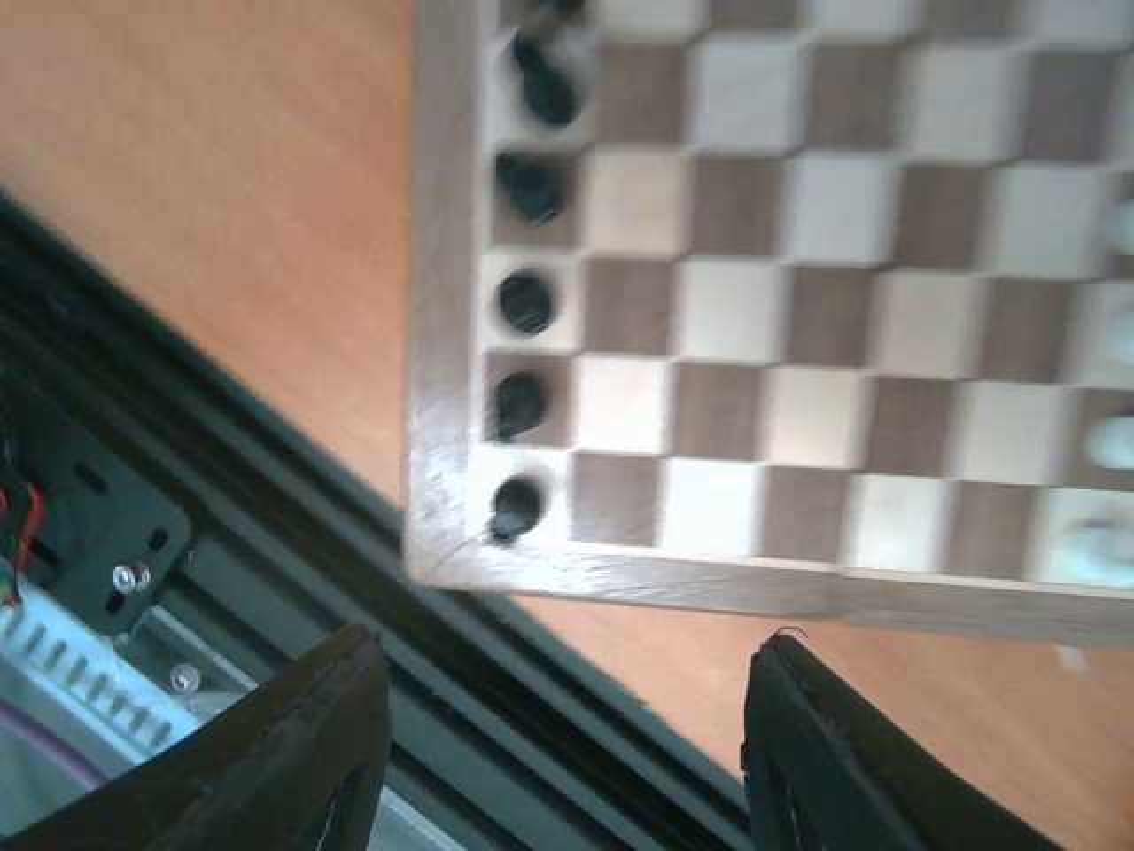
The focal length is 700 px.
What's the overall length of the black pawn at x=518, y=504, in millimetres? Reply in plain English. The actual length of the black pawn at x=518, y=504 is close to 22 mm.
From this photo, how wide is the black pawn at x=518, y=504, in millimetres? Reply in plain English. To fit around the black pawn at x=518, y=504, the fingers should spread 15 mm.
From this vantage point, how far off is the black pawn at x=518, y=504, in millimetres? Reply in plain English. The black pawn at x=518, y=504 sits 226 mm from the camera.
